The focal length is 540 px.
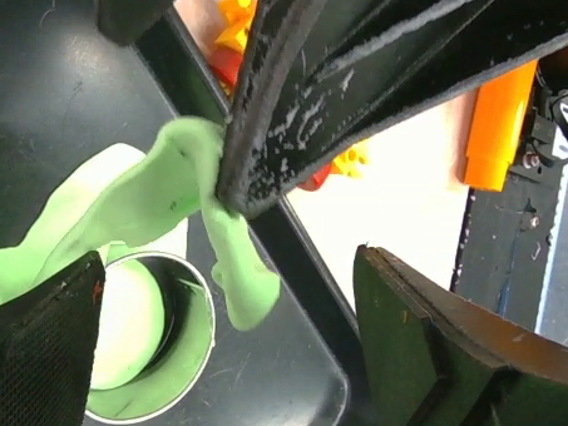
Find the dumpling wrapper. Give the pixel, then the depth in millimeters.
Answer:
[128, 322], 247 millimeters

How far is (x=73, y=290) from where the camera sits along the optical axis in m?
0.110

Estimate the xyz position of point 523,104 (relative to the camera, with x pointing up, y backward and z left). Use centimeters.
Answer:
(7.5, -38.6, -16.5)

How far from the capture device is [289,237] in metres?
0.282

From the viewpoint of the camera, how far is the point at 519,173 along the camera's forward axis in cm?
43.2

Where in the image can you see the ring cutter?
(192,322)

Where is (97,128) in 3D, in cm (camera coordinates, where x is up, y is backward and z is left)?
(3.7, -23.0, 8.2)

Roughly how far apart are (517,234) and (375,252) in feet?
1.101

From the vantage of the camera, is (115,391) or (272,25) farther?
(115,391)

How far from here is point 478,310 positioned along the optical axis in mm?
108

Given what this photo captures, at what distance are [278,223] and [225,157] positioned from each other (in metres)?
0.172

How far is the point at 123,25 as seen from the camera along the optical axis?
0.494ft

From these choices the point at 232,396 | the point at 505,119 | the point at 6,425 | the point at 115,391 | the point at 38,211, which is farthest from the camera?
the point at 505,119

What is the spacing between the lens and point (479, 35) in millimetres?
107

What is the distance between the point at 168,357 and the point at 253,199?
6.49 inches

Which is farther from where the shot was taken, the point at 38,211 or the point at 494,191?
the point at 494,191

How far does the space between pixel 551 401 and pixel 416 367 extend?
42 mm

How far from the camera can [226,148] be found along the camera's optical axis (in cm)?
10.6

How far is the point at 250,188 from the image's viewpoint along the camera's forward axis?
0.109 meters
